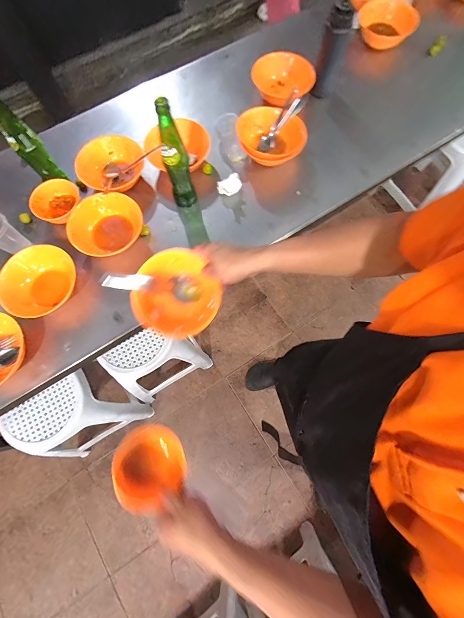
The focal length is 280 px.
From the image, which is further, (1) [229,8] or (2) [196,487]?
(1) [229,8]

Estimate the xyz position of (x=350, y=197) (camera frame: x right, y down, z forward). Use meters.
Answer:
(0.276, -0.260, 0.657)

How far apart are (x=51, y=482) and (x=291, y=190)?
59.85 inches

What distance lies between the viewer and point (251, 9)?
2.044 metres

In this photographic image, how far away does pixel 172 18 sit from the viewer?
196.8cm

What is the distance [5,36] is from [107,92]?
60.3 centimetres

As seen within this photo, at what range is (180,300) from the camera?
555mm

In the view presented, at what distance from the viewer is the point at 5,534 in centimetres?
119.7

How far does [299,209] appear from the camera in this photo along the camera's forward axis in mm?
684

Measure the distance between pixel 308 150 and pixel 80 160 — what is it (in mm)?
558

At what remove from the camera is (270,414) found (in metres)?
1.314

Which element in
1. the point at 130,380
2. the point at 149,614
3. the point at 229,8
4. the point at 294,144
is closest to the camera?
the point at 294,144

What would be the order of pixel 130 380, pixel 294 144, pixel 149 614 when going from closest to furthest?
pixel 294 144 → pixel 130 380 → pixel 149 614

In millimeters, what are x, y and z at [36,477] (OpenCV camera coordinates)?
(-863, 745, 1245)

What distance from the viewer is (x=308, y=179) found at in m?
0.697

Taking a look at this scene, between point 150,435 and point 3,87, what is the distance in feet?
7.764

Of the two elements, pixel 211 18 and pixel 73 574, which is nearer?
pixel 73 574

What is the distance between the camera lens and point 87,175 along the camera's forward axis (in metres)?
0.685

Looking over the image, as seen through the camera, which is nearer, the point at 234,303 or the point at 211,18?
the point at 234,303

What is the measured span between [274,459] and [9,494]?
46.17 inches

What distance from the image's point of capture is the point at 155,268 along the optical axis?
52.4 cm

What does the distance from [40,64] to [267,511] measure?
9.296ft

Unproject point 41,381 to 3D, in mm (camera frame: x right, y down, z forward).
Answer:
(-381, 144, 564)
